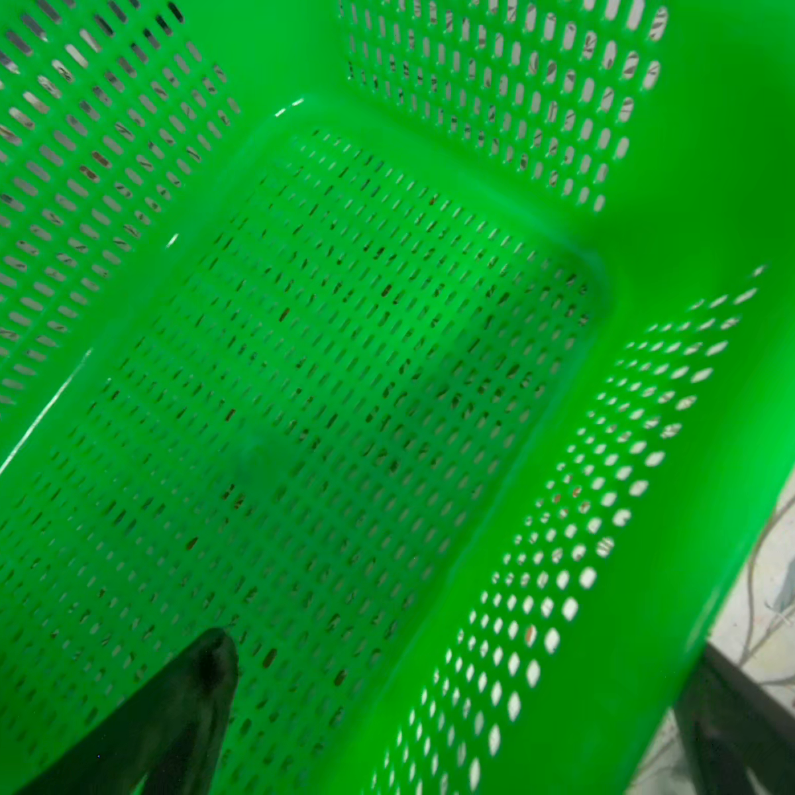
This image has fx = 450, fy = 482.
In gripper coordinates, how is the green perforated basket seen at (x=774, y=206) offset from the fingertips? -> right 3 inches, up 3 inches, forward 2 inches
